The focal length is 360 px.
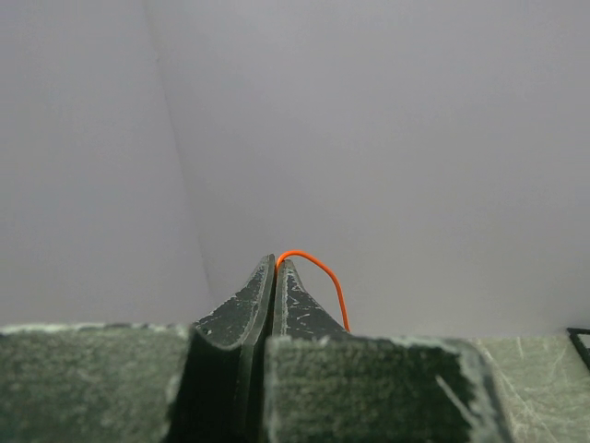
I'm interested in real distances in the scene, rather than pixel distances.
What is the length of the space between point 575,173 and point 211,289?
0.703m

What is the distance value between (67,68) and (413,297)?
0.699 meters

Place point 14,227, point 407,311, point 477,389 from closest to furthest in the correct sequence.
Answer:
point 477,389 < point 14,227 < point 407,311

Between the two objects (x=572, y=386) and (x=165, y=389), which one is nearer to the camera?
(x=165, y=389)

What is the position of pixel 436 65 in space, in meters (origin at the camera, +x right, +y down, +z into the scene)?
(0.202, -0.223, 0.506)

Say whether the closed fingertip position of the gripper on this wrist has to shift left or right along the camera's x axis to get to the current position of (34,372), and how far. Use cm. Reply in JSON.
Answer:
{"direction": "left", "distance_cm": 1.7}

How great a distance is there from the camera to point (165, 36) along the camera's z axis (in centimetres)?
48.9

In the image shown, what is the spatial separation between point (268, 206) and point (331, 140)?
0.161 metres

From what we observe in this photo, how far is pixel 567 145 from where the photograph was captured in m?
0.572

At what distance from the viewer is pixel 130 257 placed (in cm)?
44.2

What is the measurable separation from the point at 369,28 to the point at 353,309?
0.541 meters

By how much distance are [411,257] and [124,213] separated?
51.6 centimetres

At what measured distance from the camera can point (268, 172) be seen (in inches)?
23.87

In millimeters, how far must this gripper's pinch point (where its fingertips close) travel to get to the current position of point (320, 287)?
614

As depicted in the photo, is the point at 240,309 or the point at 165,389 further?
the point at 240,309

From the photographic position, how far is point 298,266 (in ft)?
2.359

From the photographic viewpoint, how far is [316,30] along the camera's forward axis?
0.483m

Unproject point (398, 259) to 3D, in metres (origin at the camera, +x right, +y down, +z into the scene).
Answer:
(0.206, 0.070, 0.706)

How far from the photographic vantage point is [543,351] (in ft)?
2.558

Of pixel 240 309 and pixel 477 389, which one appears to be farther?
pixel 240 309

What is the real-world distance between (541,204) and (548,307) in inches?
11.09

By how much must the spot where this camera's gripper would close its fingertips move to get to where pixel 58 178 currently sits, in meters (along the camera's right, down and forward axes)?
(-0.209, -0.059, 0.178)

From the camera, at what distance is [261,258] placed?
0.710m

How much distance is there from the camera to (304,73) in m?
0.517

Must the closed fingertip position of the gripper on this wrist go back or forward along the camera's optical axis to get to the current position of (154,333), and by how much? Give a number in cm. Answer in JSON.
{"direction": "back", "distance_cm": 11.5}

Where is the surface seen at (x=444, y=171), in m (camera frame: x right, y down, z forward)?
(0.253, -0.088, 0.601)

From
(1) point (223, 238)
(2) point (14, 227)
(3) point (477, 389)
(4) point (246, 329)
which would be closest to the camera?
(3) point (477, 389)
